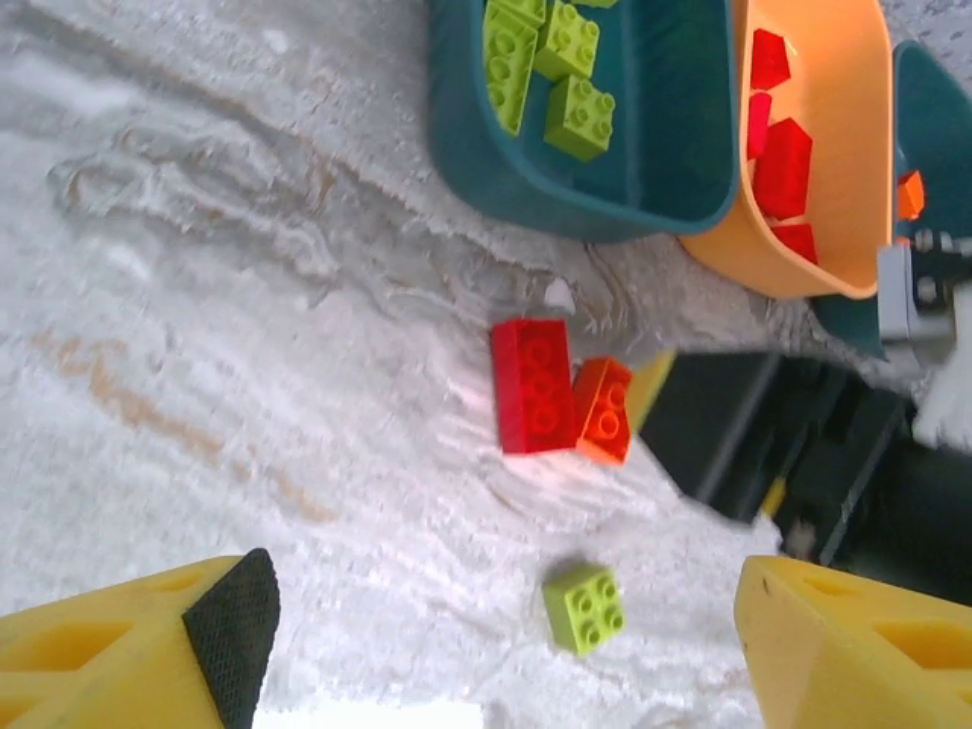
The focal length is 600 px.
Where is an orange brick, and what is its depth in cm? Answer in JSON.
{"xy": [602, 383], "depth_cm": 30.4}
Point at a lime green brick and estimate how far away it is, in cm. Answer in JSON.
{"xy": [568, 37], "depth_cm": 31.3}
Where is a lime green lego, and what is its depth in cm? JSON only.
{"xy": [582, 600], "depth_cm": 28.4}
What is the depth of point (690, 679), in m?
0.35
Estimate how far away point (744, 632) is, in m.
0.09
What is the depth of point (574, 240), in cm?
33.4
